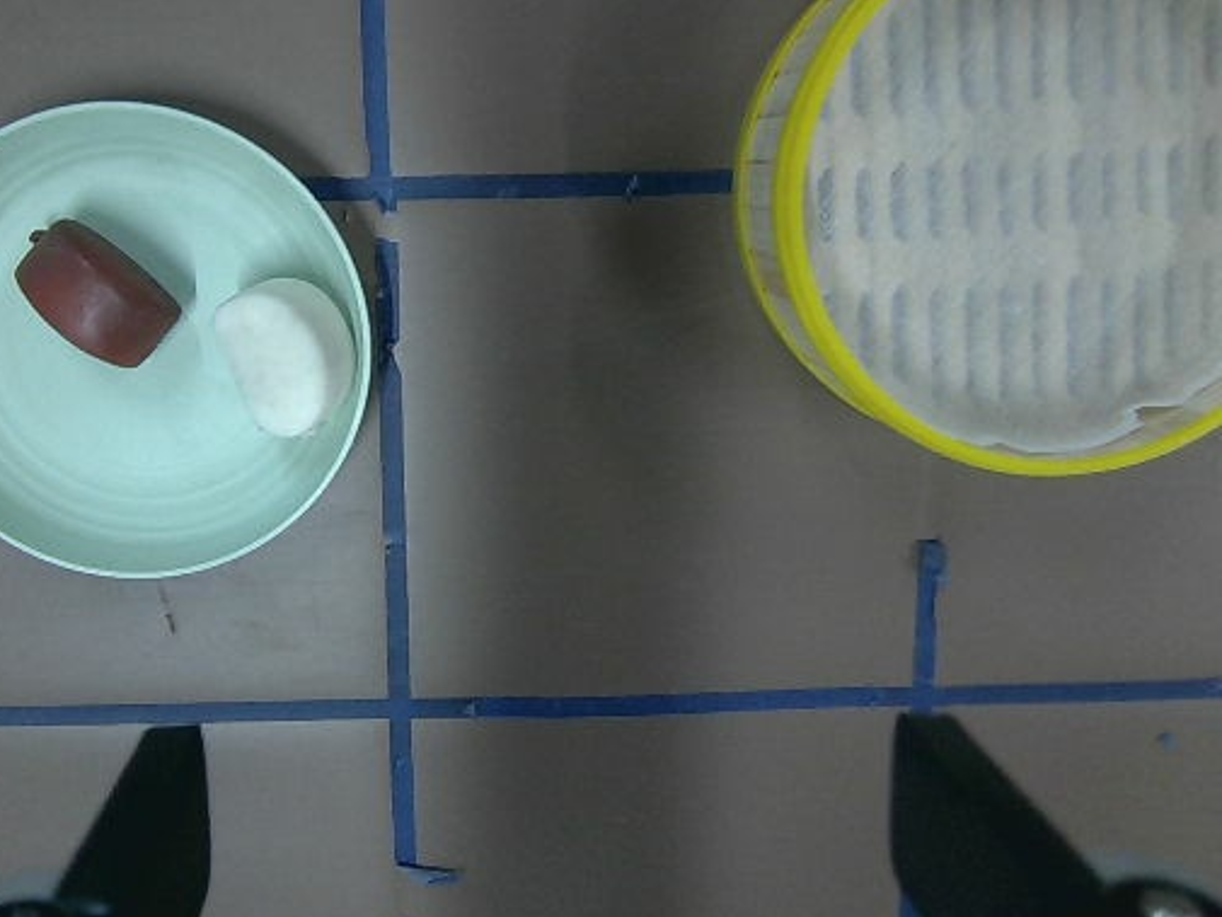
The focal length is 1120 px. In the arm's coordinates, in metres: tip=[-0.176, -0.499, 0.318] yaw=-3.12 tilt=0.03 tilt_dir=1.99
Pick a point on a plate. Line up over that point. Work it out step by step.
Plate: pixel (105, 468)
Where the gripper would land: (478, 372)
Error right in the image ≈ -0.164 m
Error up in the image ≈ -0.037 m
Image right, in the arm's axes = (cos(yaw), sin(yaw)) = (cos(-3.12), sin(-3.12)) = (-1.000, -0.022)
Image up, in the arm's axes = (-sin(yaw), cos(yaw)) = (0.022, -1.000)
Move = error right × image right + error up × image up = -0.164 × (-1.000, -0.022) + (-0.037) × (0.022, -1.000) = (0.163, 0.041) m
Target = tip + move = (-0.176, -0.499) + (0.163, 0.041) = (-0.013, -0.458) m
Distance to move = √(0.163² + 0.041²) = 0.168 m
Lined up already (within 0.02 m)? 0.168 ≥ 0.02, so no
